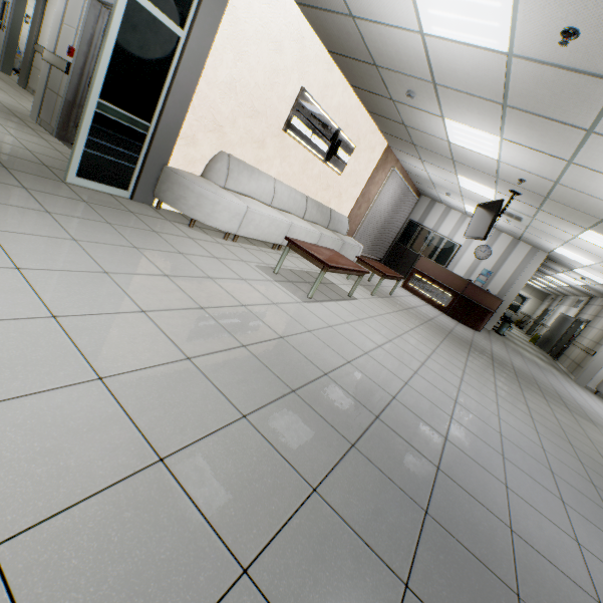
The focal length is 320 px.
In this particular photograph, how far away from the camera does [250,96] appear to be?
4.67m

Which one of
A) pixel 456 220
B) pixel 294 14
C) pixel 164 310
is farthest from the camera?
pixel 456 220

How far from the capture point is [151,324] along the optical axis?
205 centimetres

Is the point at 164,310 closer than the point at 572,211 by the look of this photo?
Yes

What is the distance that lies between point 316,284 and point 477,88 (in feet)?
10.6

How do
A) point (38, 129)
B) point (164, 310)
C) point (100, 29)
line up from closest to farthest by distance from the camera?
point (164, 310) → point (100, 29) → point (38, 129)

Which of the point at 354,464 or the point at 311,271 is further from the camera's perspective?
the point at 311,271

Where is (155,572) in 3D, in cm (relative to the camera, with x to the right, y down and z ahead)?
(-43, 80, 99)

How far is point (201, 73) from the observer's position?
3.95 metres

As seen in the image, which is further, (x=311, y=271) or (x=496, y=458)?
(x=311, y=271)

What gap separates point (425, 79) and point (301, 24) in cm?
200

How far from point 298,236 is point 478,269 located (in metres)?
9.06

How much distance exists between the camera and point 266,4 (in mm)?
4081

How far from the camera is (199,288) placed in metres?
2.86

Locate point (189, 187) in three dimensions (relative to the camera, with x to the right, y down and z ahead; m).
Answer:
(-1.46, -1.50, 4.19)

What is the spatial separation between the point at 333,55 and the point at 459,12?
9.20 ft

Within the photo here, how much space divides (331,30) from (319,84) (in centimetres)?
104

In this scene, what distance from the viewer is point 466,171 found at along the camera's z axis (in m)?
7.22

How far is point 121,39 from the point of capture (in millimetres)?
3292

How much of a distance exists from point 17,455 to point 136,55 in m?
4.06

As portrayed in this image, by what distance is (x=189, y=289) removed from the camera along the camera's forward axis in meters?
2.75

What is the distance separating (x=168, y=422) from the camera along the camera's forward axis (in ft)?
4.82

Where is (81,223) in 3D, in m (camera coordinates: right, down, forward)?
(-1.94, -0.70, 2.88)
